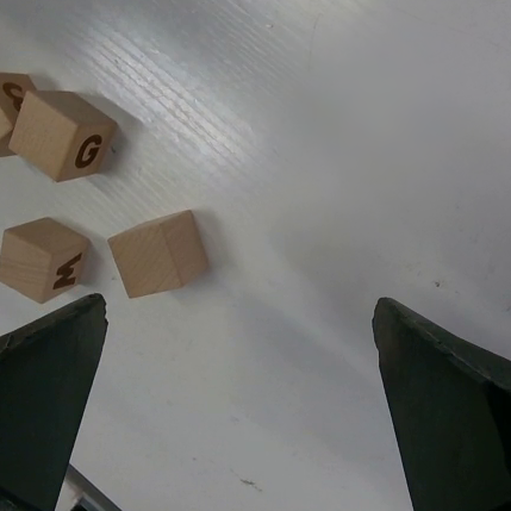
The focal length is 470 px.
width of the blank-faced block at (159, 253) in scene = 0.040m
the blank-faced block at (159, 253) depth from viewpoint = 0.203m
